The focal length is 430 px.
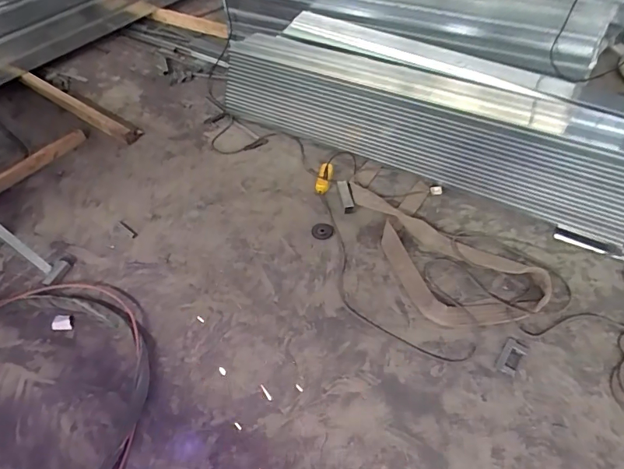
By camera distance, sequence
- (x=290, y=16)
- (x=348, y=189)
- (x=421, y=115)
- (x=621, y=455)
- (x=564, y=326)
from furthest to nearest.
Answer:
(x=290, y=16) > (x=348, y=189) > (x=421, y=115) > (x=564, y=326) > (x=621, y=455)

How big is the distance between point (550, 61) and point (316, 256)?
1106mm

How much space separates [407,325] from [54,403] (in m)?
1.084

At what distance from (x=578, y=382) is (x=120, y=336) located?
1.389m

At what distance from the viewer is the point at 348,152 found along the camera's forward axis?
1853 mm

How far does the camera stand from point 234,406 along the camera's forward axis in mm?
1250

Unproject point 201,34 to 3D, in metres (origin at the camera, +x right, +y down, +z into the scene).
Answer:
(-0.599, -1.078, 2.341)

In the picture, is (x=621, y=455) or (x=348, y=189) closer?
(x=621, y=455)

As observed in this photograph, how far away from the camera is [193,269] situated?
159.3 cm

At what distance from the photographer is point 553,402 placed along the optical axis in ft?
3.990

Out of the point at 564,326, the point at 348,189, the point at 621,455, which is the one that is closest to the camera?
the point at 621,455

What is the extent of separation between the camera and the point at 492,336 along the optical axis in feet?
4.391

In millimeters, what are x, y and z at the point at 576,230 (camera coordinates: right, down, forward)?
(938, -12, 1535)

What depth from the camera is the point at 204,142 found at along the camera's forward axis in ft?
6.604

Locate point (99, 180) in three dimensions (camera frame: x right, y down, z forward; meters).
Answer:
(-0.949, -0.241, 1.934)

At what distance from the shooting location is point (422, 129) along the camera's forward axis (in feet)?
5.237

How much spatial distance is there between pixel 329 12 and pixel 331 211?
817 millimetres

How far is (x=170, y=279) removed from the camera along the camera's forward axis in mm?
1552

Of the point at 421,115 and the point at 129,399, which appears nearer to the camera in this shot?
the point at 129,399

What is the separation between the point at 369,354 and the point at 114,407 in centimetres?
77.4

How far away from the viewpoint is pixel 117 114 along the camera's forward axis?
2.166 metres

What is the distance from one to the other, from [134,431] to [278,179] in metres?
1.106

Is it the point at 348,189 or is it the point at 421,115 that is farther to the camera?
the point at 348,189
